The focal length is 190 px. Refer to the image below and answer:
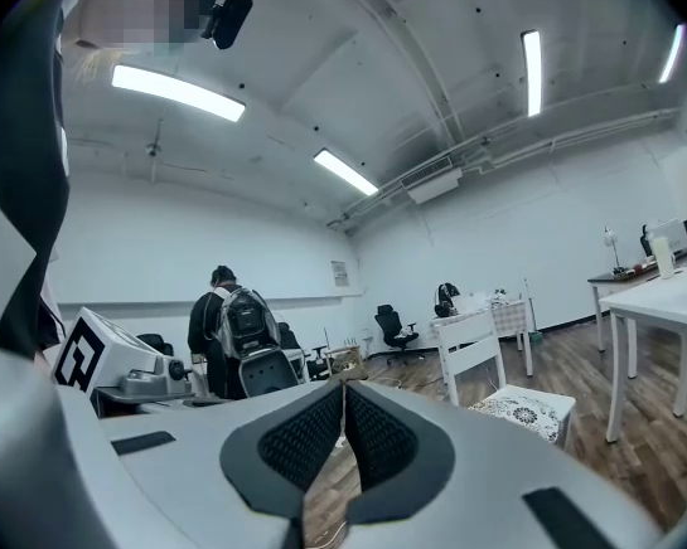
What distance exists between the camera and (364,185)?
108.16 inches

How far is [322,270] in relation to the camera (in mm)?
3671

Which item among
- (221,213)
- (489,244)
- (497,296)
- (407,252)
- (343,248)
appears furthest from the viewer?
(343,248)

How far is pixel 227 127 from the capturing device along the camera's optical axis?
180.4cm

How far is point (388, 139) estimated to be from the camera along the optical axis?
103.89 inches

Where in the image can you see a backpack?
[238, 329]

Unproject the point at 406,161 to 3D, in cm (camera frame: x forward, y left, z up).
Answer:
(316.1, -115.6, 210.3)

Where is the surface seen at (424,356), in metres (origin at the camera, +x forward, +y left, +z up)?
(3.175, -1.500, -1.525)

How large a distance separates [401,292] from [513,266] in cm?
218.0

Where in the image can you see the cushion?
(521,409)

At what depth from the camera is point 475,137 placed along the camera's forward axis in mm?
2080

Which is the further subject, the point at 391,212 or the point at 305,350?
the point at 391,212

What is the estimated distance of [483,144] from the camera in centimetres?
204.8

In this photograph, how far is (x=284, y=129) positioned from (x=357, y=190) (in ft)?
6.127

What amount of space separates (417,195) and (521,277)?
7.632ft

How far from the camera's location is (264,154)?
2358 millimetres

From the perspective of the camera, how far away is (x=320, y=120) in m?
2.140

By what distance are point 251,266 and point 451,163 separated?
12.073 feet

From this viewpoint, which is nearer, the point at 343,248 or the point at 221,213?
the point at 221,213
